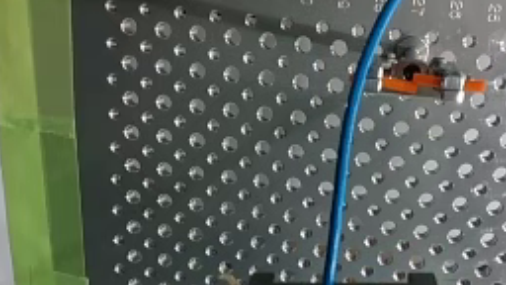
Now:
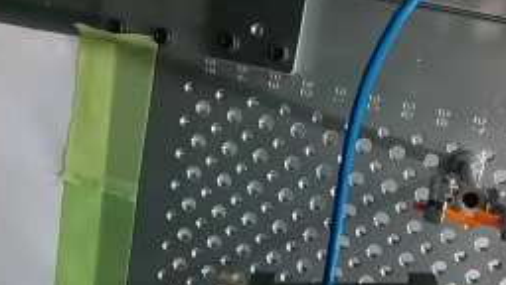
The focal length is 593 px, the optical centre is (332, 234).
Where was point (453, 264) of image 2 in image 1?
[410, 157]
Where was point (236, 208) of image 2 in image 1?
[181, 131]
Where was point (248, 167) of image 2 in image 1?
[186, 84]
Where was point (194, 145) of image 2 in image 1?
[126, 68]
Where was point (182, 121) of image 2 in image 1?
[109, 44]
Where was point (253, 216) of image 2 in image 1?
[201, 137]
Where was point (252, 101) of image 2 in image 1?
[178, 12]
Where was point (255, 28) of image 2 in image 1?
out of view
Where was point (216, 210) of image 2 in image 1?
[161, 135]
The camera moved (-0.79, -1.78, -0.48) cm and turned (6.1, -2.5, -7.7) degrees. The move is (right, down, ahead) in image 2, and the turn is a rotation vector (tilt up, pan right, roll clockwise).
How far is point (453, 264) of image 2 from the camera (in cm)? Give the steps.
Match in image 1: (410, 157)
Lens distortion: small
With the camera's turn undone = (410, 157) rotated by (-6.1, 2.5, 7.7) degrees = (441, 233)
Disparity in y = 233 − 264 = -31 px
Pixels from centre = 233 − 234 = -1 px
Depth = (focal length × move down − pixels from centre × move ahead) / disparity = (593 × (-1.78) − (-1) × (-0.48)) / (-31) = (-1055.54 − 0.48) / (-31) = -1056.02 / (-31) = 34.1 cm
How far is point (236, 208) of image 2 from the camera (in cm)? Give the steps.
Match in image 1: (181, 131)
Lens distortion: small
With the camera's turn undone = (181, 131) rotated by (-6.1, 2.5, 7.7) degrees = (221, 179)
Disparity in y = 179 − 208 = -29 px
Pixels from centre = 179 − 234 = -55 px
Depth = (focal length × move down − pixels from centre × move ahead) / disparity = (593 × (-1.78) − (-55) × (-0.48)) / (-29) = (-1055.54 − 26.4) / (-29) = -1081.94 / (-29) = 37.3 cm
